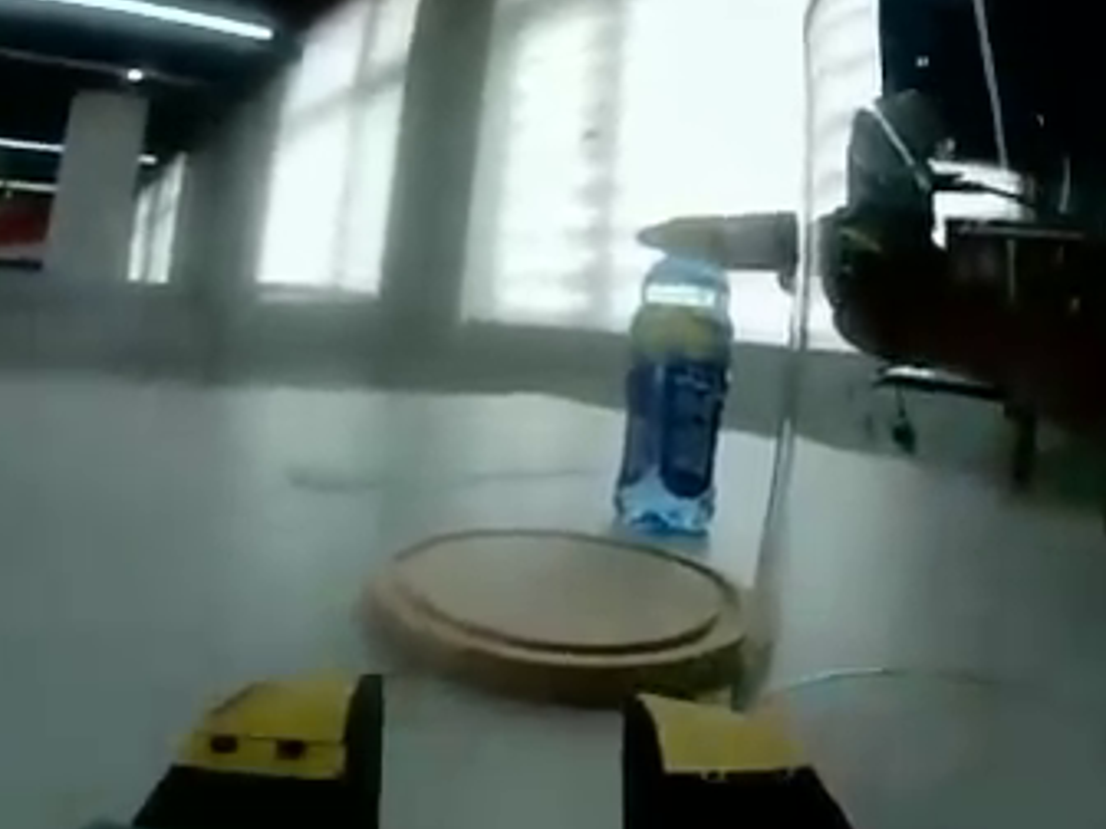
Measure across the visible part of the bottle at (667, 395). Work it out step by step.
Real size ≈ 6.5 cm
Edge pixels: (628, 392), (723, 400)
Apparent size = √((723 - 628)² + (400 - 392)²) = 95 px
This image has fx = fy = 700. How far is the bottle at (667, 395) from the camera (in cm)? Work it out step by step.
Distance = focal length × real size / apparent size = 700 × 6.5 / 95 = 47.9 cm
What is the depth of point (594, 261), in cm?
198.6
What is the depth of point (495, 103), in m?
2.330
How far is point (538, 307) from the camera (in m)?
2.176
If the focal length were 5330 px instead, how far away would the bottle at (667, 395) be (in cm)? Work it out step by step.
Distance = focal length × real size / apparent size = 5330 × 6.5 / 95 = 364.7 cm
